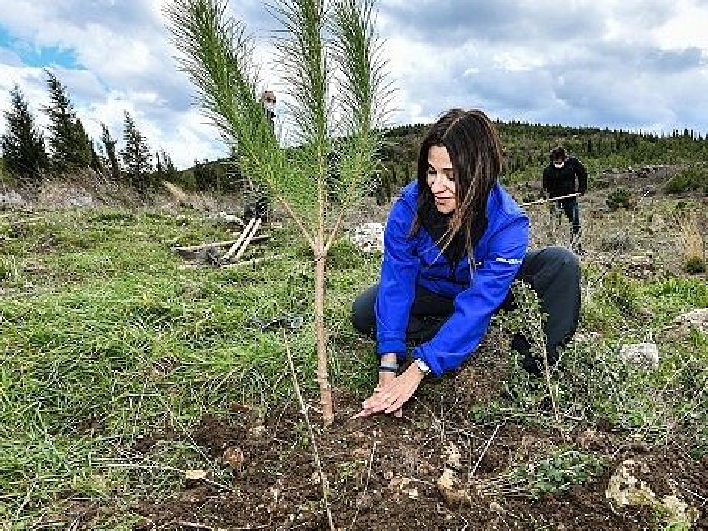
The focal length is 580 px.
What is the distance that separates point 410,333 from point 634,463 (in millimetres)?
1232

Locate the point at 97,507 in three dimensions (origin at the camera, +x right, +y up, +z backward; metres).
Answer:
(-0.77, -0.73, -1.81)

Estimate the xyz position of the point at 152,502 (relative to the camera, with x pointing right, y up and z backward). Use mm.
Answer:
(-612, -724, -1816)

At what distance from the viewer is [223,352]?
8.47 ft

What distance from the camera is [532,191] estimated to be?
2026 cm

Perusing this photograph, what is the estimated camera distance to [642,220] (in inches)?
510

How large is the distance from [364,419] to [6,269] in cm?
354

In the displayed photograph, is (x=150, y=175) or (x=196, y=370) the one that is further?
(x=150, y=175)

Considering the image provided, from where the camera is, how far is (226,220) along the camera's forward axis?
9.20 metres

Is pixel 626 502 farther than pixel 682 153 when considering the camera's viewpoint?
No

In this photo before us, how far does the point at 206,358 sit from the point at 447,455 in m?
1.23

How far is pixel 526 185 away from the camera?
2253 centimetres

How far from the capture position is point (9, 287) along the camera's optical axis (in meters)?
4.12

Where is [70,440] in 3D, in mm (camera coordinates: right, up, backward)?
(-1016, -630, -2161)

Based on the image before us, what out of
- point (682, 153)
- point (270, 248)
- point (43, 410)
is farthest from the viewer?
point (682, 153)

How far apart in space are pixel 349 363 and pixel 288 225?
5430 millimetres

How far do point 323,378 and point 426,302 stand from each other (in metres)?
0.82

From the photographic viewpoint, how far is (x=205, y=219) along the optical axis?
9.77 metres

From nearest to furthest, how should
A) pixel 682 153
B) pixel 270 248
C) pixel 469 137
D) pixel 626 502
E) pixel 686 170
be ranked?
pixel 626 502, pixel 469 137, pixel 270 248, pixel 686 170, pixel 682 153

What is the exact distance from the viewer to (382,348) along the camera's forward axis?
7.32ft

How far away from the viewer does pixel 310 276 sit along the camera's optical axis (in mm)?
4008

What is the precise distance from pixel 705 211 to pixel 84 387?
15.8 metres

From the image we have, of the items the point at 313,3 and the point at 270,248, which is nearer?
the point at 313,3
